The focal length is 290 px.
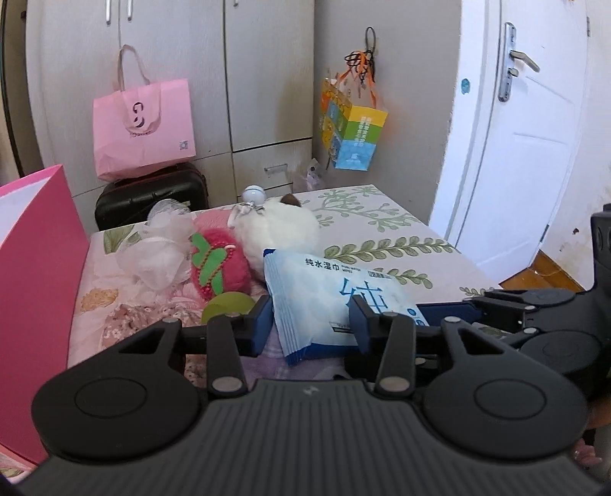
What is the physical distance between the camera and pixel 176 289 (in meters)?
0.238

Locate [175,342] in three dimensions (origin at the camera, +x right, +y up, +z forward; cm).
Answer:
(-4.3, -3.4, 8.0)

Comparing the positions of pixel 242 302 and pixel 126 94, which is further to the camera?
pixel 126 94

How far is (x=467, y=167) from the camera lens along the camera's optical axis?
0.620m

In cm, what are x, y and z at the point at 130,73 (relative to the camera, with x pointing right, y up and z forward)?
(-55.9, 50.8, 65.0)

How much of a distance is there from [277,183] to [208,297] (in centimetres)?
99.7

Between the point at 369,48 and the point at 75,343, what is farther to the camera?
the point at 369,48

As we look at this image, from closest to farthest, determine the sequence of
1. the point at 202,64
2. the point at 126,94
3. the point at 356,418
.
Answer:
the point at 356,418 < the point at 126,94 < the point at 202,64

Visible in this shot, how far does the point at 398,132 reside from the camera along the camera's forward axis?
68.9 cm

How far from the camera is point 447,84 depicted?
507 millimetres

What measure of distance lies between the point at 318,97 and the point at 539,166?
0.877m

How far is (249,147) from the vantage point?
3.342ft

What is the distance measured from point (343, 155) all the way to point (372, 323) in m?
0.702

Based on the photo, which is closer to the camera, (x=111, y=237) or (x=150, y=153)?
(x=111, y=237)

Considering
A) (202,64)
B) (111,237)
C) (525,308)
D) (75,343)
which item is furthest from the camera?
(202,64)

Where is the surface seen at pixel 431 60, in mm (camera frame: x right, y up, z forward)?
(281, 402, 518)

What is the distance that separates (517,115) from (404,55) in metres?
0.359

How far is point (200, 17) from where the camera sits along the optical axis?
0.664 metres

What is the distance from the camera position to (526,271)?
1.157m

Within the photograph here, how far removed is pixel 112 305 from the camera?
0.698 feet

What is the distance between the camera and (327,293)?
0.525ft

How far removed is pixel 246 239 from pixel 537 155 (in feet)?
3.294

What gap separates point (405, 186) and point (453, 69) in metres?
0.337
